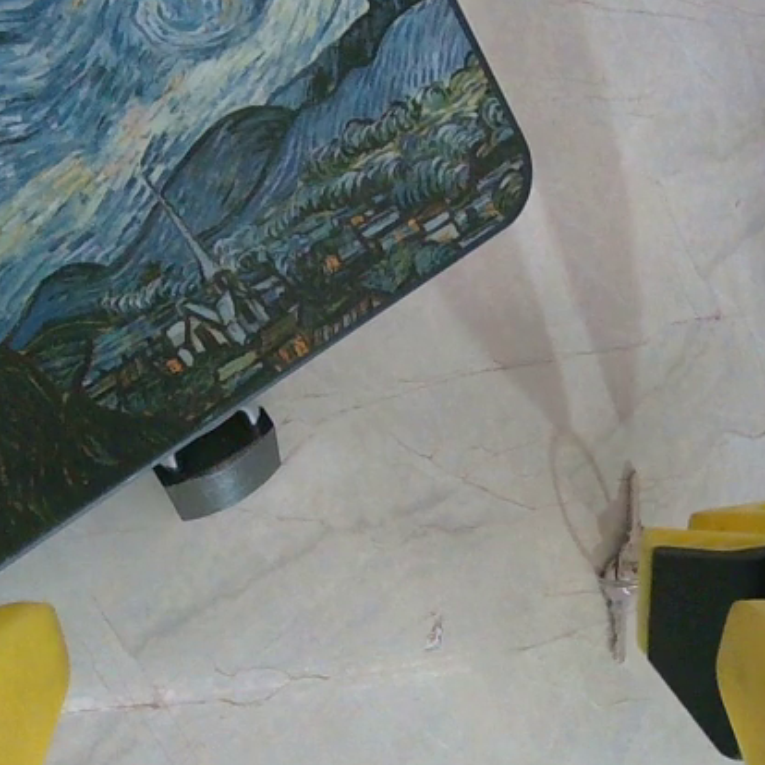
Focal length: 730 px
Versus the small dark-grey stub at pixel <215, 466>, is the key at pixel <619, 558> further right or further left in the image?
right
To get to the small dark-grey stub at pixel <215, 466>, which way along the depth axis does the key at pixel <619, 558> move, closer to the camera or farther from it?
closer
